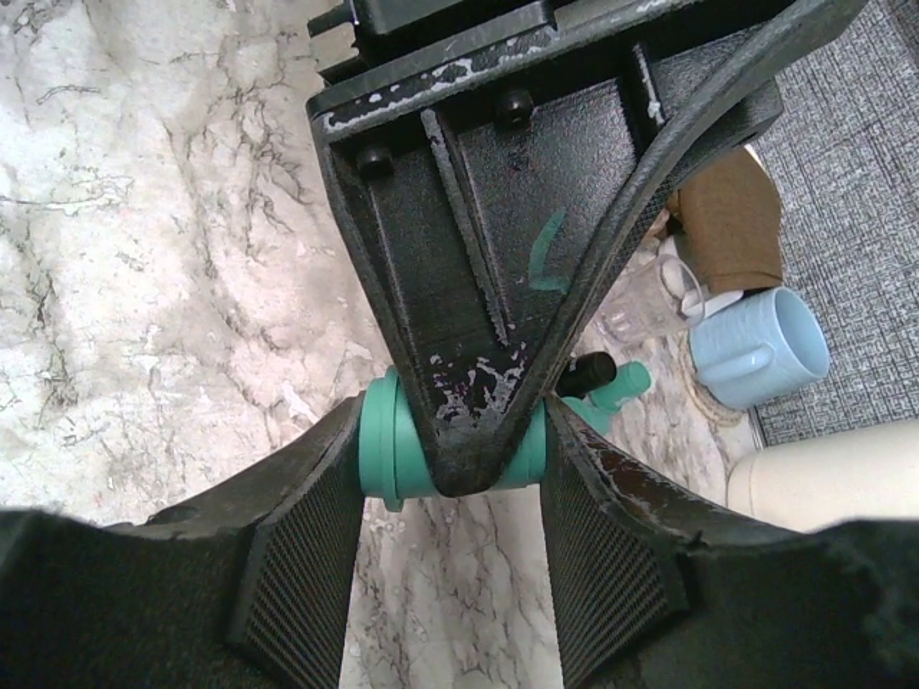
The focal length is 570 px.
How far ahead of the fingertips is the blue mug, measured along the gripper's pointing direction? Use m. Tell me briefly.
It's 0.221 metres.
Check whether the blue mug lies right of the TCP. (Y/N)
Y
